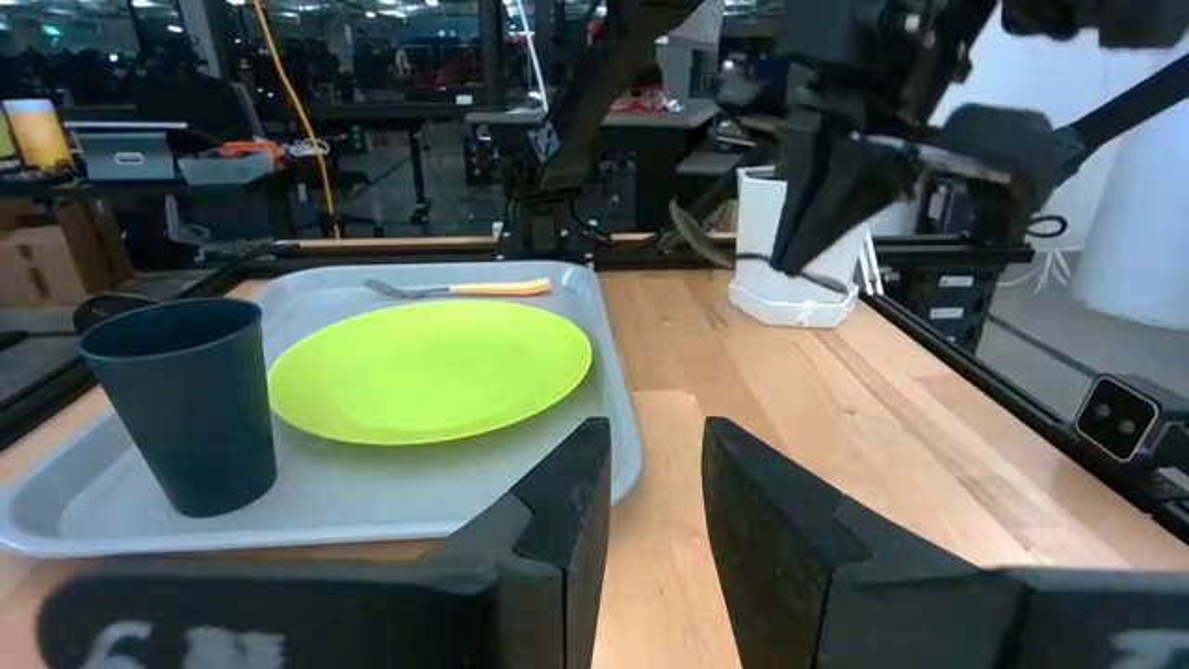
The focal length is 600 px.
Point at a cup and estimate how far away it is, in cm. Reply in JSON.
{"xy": [182, 389], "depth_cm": 29.5}
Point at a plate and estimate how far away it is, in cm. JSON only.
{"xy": [422, 372], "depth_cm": 48.9}
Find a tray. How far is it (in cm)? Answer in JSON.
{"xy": [357, 493], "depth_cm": 35.4}
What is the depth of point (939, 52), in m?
0.298
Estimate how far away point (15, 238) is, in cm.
261.4
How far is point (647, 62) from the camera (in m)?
0.547
